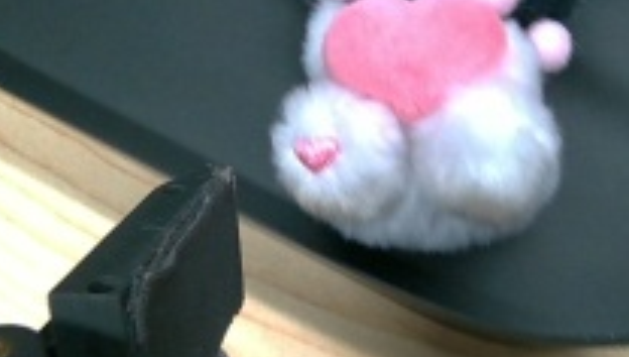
Prompt: depth check: the small plush toy at column 415, row 52 vs pixel column 300, row 270, which is farther
Response: Pixel column 300, row 270.

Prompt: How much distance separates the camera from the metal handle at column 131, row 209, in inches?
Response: This image doesn't seem to have a metal handle in it.

Prompt: Estimate depth: the black tray at column 37, row 19. I need it in inches.
Response: 7.3 inches.

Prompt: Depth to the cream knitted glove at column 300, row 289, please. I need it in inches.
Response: I can't tell, because I don't see any cream knitted glove.

